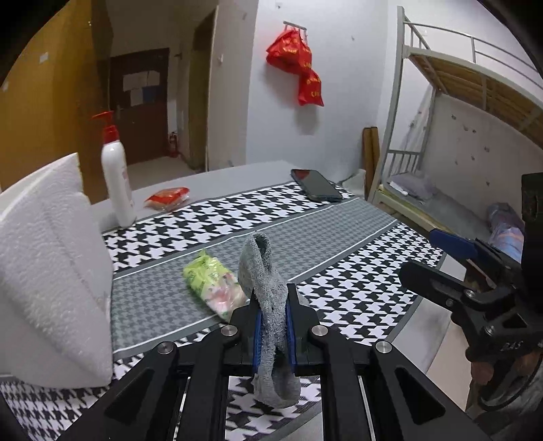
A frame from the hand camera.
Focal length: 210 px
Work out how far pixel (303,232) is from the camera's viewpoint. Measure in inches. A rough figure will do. 13
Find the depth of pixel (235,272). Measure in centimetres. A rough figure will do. 25
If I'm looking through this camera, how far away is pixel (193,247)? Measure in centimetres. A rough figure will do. 28
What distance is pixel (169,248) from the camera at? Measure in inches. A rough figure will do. 11
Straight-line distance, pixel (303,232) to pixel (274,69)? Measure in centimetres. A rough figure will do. 132
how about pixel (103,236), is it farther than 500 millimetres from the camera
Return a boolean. false
